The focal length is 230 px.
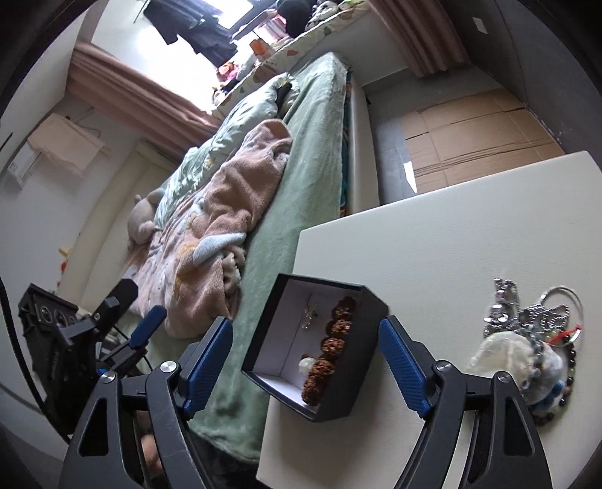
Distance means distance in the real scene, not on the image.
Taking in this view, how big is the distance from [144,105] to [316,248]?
213.7cm

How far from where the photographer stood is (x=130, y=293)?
0.125 m

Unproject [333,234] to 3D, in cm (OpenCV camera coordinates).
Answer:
(3.8, -3.1, 29.9)

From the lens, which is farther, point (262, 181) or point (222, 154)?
point (222, 154)

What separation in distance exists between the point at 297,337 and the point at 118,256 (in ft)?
6.632

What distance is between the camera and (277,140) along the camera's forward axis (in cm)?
54.3

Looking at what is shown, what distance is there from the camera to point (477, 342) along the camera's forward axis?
0.456 feet

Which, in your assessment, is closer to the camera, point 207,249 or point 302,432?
point 302,432

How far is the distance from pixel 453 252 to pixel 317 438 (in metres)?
0.225

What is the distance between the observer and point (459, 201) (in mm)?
198

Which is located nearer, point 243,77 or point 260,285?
point 260,285

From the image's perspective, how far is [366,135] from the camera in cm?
82.2

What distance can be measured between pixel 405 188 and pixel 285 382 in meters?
0.812

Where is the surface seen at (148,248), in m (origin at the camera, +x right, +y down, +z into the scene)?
(-1.020, -0.067, 1.262)

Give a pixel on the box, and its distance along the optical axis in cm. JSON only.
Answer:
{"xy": [349, 391], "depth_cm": 17.0}

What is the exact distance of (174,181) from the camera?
1.317 meters

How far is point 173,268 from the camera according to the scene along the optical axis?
42.7 centimetres

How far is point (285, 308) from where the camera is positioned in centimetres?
24.6
